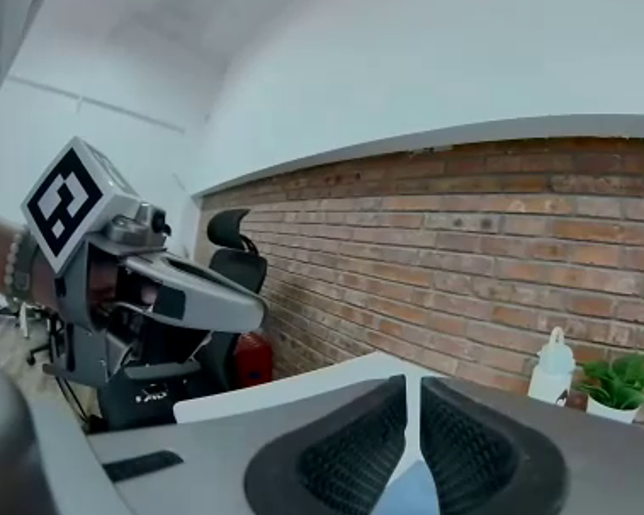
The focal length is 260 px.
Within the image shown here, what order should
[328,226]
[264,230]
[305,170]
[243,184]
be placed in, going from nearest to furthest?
[328,226]
[305,170]
[264,230]
[243,184]

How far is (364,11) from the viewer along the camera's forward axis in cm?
98.4

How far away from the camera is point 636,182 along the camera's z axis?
0.927 feet

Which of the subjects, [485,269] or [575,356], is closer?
[575,356]

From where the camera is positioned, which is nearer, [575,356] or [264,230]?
[575,356]

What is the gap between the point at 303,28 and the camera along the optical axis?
1.517 m

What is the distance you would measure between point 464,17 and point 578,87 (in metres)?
0.495

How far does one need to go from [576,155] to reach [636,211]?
21.4cm

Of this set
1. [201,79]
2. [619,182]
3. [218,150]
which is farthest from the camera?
[201,79]

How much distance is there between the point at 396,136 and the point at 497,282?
1.766ft

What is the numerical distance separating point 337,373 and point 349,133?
814 millimetres

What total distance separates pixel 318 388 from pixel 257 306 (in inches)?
19.35

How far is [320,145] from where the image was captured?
1.042 m

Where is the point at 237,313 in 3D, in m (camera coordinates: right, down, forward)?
(-0.062, 0.040, 0.190)

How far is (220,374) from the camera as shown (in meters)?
1.026

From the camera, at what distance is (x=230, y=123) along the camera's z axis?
230.2cm

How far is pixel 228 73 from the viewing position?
317.7cm

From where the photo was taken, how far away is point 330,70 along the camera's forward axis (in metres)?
1.094

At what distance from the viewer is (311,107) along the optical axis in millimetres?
1153

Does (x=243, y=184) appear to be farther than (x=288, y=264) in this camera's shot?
Yes

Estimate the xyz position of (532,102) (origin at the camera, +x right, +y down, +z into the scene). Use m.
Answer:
(0.463, -0.374, 0.397)

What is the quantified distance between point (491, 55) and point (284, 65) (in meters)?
1.522

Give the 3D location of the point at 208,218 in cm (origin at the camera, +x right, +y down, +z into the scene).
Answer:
(-126.6, -41.4, 287.8)
